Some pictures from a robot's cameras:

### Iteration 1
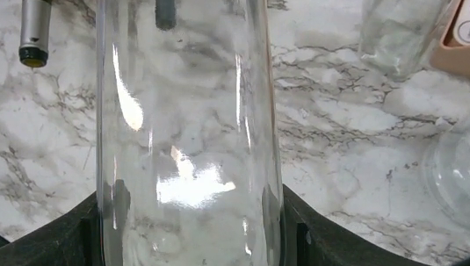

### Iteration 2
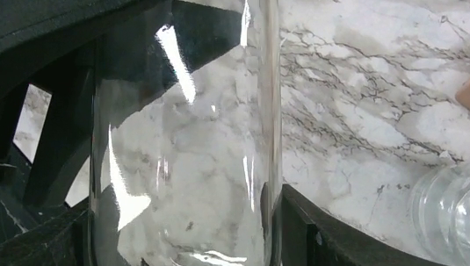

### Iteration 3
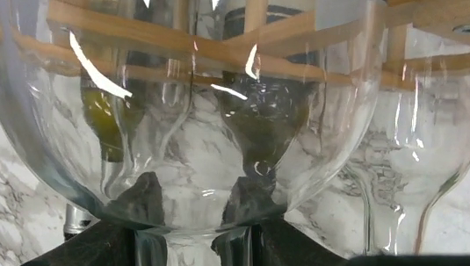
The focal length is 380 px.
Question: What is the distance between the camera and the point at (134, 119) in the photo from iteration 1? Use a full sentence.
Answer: The point at (134, 119) in the photo from iteration 1 lies at roughly 113 mm from the camera.

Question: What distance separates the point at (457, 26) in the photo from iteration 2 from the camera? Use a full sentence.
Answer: The point at (457, 26) in the photo from iteration 2 is at a depth of 383 mm.

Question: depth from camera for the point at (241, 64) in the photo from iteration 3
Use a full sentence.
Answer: Relative to the camera, the point at (241, 64) in the photo from iteration 3 sits at a depth of 96 mm.

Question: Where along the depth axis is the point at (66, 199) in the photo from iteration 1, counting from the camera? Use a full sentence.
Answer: The estimated depth of the point at (66, 199) in the photo from iteration 1 from the camera is 442 mm.

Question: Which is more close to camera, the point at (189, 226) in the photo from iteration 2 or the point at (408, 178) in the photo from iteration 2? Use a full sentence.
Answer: Of the point at (189, 226) in the photo from iteration 2 and the point at (408, 178) in the photo from iteration 2, the camera is closer to the point at (189, 226) in the photo from iteration 2.

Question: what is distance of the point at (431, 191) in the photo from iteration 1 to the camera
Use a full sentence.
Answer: The camera is separated from the point at (431, 191) in the photo from iteration 1 by 335 mm.

